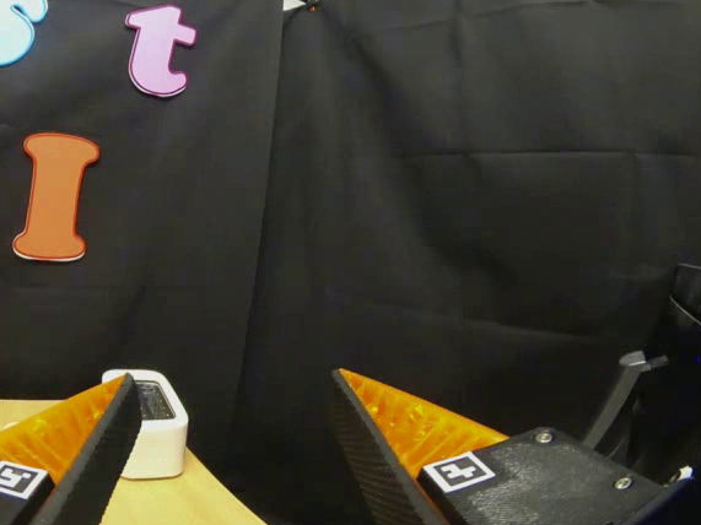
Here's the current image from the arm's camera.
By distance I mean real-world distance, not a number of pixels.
The point at (535,329) and the point at (368,282) are 40.0 centimeters apart.
Measured from the camera, the point at (368,282) is 90.0 centimeters away.
From the point at (479,233) to the point at (348,20) it is 74.5 centimeters.
The direct distance between the point at (173,102) and the point at (445,7) works out to 71.2 centimeters.
